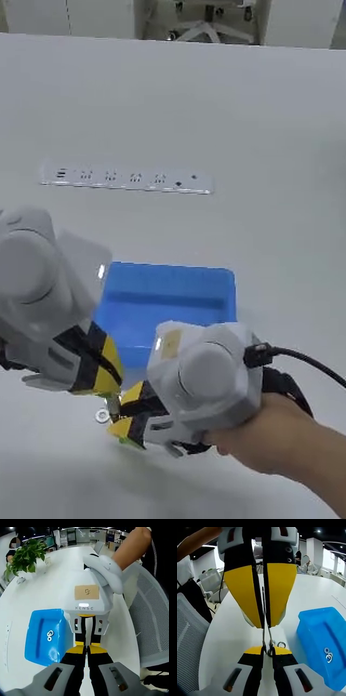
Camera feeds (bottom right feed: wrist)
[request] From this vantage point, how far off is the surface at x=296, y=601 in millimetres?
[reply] 244 mm.
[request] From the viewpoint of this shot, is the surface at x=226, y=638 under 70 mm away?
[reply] No.
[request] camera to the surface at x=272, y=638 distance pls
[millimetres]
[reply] 150 mm.
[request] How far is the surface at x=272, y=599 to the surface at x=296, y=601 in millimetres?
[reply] 227 mm.
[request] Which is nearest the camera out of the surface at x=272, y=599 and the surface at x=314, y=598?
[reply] The surface at x=272, y=599.
